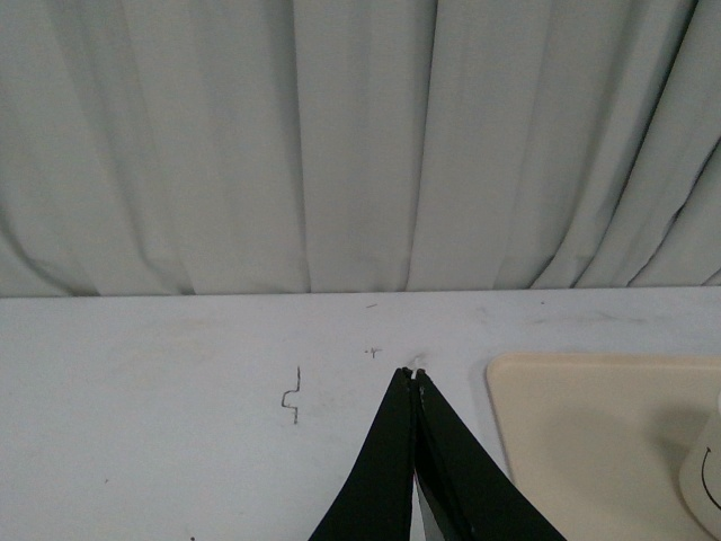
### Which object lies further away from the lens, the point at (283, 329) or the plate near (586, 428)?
point at (283, 329)

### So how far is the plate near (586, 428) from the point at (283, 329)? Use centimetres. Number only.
32.0

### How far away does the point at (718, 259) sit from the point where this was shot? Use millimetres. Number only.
556

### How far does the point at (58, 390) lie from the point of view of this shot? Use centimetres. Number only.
43.2

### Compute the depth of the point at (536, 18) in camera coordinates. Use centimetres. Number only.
37.8

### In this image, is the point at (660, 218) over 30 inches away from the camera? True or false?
false

